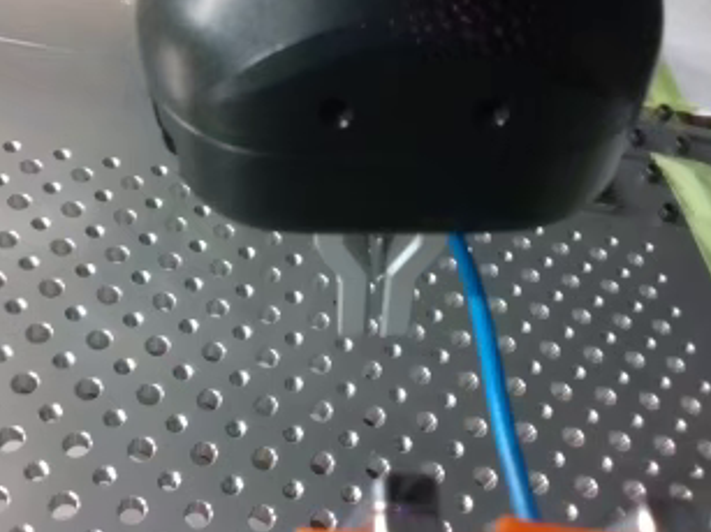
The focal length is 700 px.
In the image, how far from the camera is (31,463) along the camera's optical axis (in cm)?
21.3

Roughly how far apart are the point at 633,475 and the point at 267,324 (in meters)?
0.150

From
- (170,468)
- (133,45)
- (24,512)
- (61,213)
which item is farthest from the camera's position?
(133,45)

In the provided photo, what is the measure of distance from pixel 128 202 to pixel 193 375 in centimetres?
8.6

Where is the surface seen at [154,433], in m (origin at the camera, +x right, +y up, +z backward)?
(-0.067, -0.056, -0.229)

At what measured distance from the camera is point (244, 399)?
24.6 cm

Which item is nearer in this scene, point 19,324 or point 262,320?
point 19,324

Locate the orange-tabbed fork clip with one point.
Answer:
(519, 528)

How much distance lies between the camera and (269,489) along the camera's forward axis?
22.8 centimetres

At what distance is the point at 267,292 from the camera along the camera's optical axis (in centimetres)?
27.8

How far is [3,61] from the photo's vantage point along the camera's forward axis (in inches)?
12.65

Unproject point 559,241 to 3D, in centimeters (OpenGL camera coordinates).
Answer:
(9.8, 1.2, -34.5)

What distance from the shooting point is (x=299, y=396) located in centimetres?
25.2

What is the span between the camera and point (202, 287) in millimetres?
271

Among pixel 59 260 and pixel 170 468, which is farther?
pixel 59 260

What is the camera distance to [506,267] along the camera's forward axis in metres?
0.324

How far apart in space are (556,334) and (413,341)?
0.068 metres

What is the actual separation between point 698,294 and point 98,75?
12.02 inches
